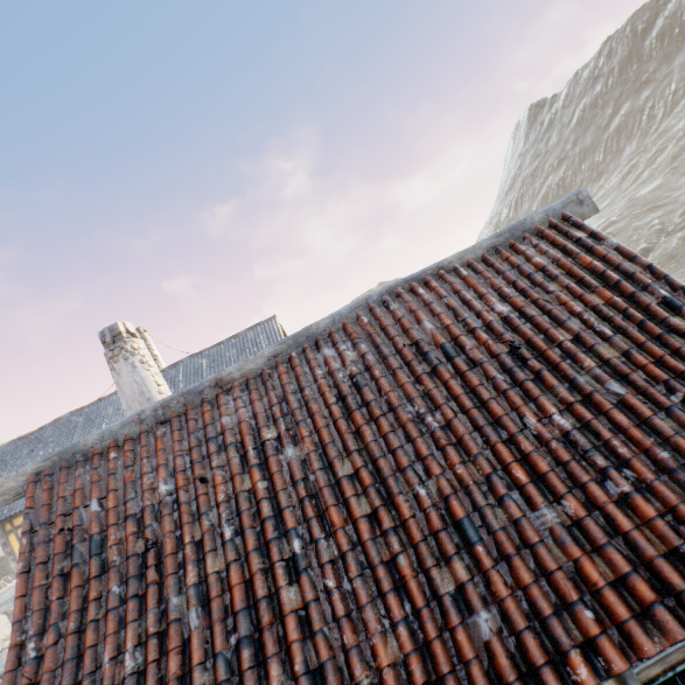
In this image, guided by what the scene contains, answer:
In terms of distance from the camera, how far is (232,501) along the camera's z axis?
3.78 metres

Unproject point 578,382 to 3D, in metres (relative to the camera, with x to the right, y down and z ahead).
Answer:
(2.24, 0.38, 3.52)

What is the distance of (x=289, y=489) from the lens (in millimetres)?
3683

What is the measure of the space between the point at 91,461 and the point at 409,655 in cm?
407

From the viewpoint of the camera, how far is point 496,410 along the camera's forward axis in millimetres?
3564

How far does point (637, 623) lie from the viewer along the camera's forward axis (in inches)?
94.5

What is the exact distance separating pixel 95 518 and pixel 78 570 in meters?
0.47

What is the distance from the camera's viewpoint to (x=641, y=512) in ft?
9.08

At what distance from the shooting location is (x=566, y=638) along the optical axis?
2.45 m

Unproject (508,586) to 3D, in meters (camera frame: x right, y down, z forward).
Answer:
(1.23, 1.81, 2.73)

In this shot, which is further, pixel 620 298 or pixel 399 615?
pixel 620 298

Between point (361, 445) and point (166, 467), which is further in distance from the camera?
point (166, 467)

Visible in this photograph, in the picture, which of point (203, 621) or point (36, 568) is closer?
point (203, 621)

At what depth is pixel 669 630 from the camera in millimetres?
2339

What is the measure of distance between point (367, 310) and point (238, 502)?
265 cm

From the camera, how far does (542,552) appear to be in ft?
9.11

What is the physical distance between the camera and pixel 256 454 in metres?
4.00

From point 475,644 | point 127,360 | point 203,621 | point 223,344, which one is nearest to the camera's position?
point 475,644

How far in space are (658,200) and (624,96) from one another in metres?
50.7

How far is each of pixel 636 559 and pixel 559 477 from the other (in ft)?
2.25

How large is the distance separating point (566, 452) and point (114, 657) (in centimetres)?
424

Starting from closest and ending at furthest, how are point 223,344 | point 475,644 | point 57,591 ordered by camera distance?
point 475,644 → point 57,591 → point 223,344

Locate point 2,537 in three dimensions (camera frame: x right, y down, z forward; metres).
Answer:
(-12.72, 7.31, 14.05)
